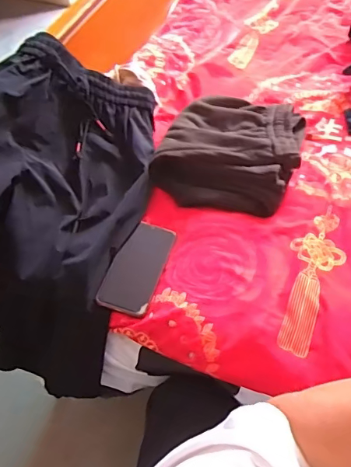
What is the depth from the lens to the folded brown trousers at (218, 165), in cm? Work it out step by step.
Edge pixels: (151, 159), (300, 159)
Real size parallel to the image plane ≈ 26.7 cm
Size in the image = 300 − 151 = 149 px
Focal length ≈ 460 px
Depth = focal length × real size ÷ size in the image = 460 × 26.7 ÷ 149 = 82.4 cm
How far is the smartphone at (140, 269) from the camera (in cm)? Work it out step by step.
Edge pixels: (153, 225), (117, 312)
Real size parallel to the image plane ≈ 14.4 cm
Size in the image = √((153 − 117)² + (312 − 225)²) = 94 px
Depth = focal length × real size ÷ size in the image = 460 × 14.4 ÷ 94 = 70.5 cm
